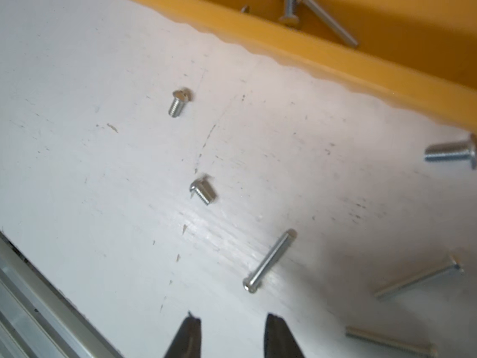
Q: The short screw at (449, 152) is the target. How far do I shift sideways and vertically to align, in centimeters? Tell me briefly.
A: Just 8.3 centimetres right and 4.6 centimetres up.
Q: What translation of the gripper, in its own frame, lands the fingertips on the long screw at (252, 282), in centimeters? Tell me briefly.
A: You'd move 1.2 centimetres right, 2.1 centimetres down and 4.1 centimetres forward.
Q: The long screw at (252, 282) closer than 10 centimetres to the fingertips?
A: yes
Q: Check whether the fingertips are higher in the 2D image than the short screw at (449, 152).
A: No.
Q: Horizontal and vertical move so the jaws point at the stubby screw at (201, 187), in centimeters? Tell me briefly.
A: Correction is 1.4 centimetres left and 1.3 centimetres up.
